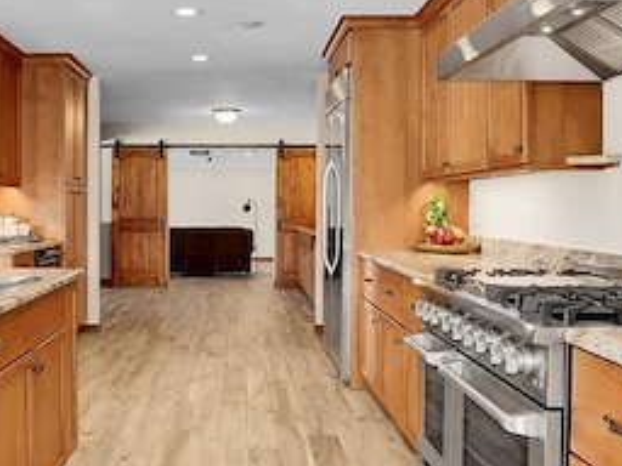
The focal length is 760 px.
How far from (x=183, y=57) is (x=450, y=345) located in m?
4.25

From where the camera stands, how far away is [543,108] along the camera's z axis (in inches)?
126

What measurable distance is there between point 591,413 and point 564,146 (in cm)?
165

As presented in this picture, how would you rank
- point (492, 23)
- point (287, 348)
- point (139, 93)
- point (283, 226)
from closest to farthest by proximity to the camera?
point (492, 23), point (287, 348), point (139, 93), point (283, 226)

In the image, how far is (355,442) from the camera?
380 cm

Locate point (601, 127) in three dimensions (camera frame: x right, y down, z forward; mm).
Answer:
(1156, -429, 3221)

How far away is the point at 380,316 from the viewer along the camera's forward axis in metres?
4.27

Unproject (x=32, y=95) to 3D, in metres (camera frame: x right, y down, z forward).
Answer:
(-2.26, -1.11, 5.93)

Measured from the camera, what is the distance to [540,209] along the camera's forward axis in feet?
12.3

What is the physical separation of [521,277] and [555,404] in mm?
1070

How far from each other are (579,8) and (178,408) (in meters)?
3.06

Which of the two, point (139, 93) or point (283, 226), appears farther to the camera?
point (283, 226)

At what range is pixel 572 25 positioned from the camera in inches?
105

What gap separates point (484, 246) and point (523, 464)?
2.51m

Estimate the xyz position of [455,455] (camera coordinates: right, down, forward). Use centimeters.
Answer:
(47, 74, 262)

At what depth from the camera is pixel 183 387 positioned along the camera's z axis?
4.83 meters

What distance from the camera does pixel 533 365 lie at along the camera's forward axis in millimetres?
1965

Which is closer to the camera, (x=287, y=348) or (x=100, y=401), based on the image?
(x=100, y=401)

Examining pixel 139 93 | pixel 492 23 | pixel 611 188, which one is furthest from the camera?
pixel 139 93

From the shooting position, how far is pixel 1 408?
2.22 metres

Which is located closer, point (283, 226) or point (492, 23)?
point (492, 23)

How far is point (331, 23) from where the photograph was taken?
5075 millimetres

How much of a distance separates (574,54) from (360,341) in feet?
7.75
